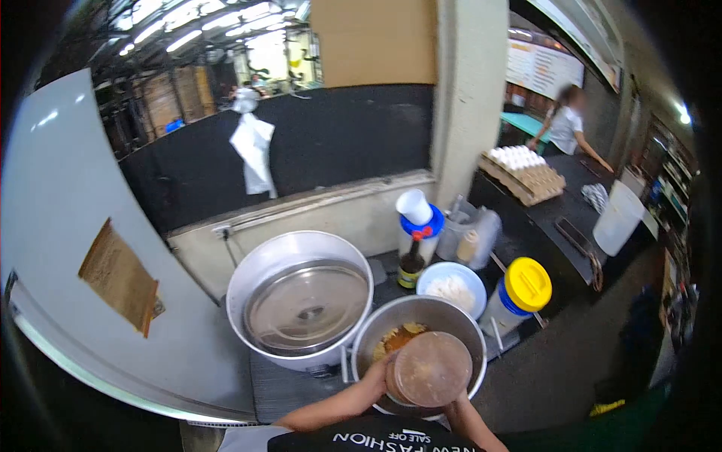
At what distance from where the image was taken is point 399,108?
71.5 cm

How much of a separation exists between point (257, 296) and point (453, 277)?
70.9 cm

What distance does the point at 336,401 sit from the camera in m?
0.359

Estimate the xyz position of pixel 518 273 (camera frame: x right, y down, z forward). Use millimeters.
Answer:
(483, 120, 542)

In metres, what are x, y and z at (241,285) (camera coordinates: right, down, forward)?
(-0.365, 0.171, 0.679)

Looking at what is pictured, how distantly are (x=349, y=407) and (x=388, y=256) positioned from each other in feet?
2.101

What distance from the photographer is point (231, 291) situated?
24.75 inches

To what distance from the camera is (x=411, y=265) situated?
76.9cm

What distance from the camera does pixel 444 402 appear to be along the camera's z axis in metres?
0.293

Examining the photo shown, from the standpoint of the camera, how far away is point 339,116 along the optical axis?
27.72 inches

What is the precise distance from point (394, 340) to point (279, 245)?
0.481 metres

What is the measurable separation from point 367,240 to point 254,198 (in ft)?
1.489

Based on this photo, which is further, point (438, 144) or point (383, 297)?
point (383, 297)

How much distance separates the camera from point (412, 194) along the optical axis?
0.770 metres

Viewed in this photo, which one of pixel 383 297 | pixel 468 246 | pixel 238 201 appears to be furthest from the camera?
pixel 383 297

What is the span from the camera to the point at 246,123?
1.794 ft

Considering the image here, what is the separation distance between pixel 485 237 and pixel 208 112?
3.324 feet

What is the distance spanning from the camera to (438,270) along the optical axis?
2.639 ft

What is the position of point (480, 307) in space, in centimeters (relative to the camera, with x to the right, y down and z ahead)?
(44.8, 26.5, 70.0)

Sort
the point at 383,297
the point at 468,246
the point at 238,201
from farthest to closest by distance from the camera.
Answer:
the point at 383,297 > the point at 468,246 > the point at 238,201

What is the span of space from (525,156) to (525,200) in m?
0.235
